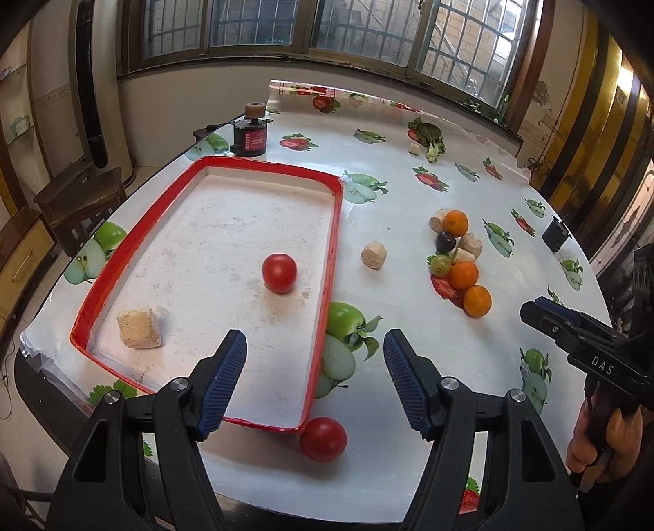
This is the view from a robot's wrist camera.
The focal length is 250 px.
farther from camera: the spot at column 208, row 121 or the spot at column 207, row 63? spot at column 208, row 121
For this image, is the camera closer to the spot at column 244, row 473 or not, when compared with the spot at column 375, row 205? yes
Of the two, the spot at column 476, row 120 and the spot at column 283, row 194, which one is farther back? spot at column 476, row 120
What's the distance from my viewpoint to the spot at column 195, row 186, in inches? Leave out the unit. 12.2
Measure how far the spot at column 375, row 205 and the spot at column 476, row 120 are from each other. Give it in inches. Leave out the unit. 51.6
